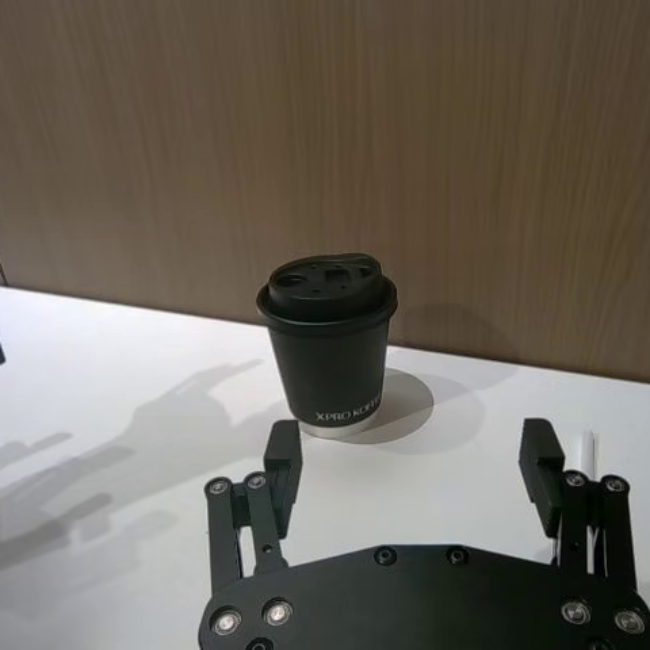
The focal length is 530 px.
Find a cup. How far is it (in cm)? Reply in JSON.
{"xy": [325, 305], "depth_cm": 31.2}
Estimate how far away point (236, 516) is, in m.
0.144
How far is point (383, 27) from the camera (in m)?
0.362
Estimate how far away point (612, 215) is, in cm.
36.9
